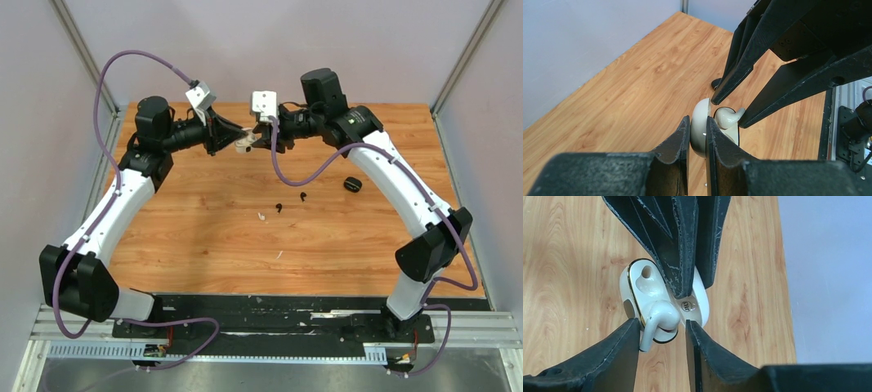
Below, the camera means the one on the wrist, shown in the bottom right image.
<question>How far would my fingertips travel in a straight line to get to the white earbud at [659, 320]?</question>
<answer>Around 0.8 centimetres</answer>
